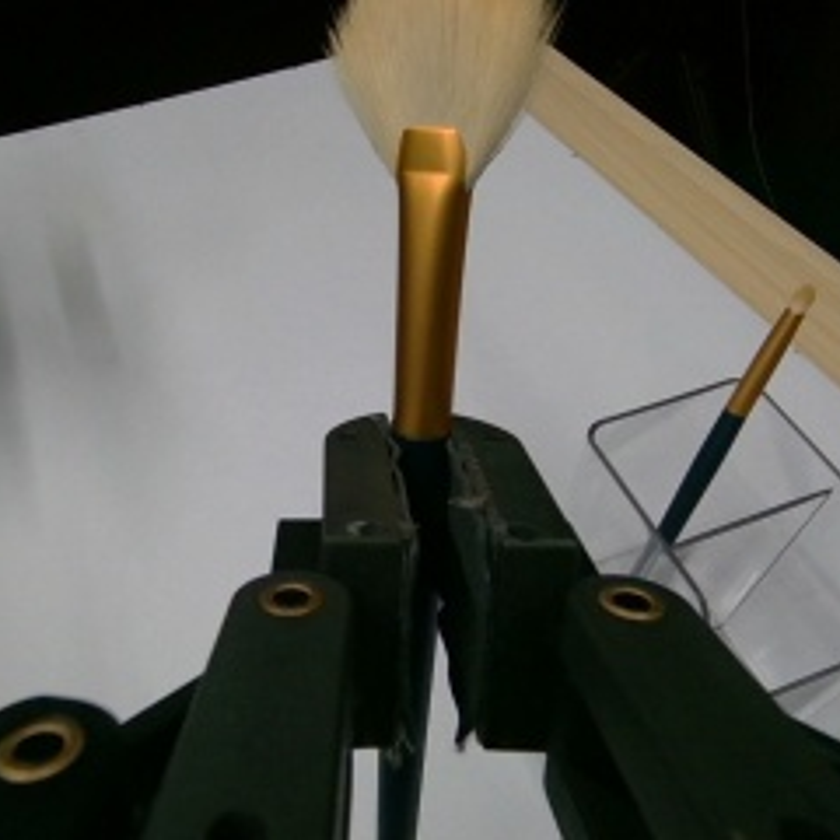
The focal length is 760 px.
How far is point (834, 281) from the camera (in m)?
0.447
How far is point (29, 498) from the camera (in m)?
0.351
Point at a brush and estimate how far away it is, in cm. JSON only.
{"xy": [435, 57], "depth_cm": 8.3}
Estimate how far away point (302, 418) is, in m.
0.371
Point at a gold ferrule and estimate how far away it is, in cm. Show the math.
Location: (435, 159)
Endpoints: (428, 439), (433, 128)
Size in pixels = sqrt((433 - 428)^2 + (439 - 128)^2) = 311 px
Actual size: about 3.6 cm
Depth = focal length * actual size / size in pixels = 760 * 3.6 / 311 = 8.8 cm
